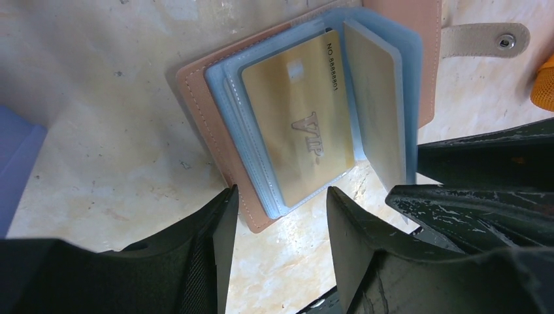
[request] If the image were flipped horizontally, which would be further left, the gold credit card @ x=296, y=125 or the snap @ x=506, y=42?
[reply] the snap
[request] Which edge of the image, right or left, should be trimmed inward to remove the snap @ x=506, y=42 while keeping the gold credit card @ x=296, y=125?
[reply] right
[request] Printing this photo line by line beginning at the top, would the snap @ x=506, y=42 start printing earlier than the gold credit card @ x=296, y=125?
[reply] yes
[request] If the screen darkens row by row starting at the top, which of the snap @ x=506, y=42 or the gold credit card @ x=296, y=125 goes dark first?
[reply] the snap
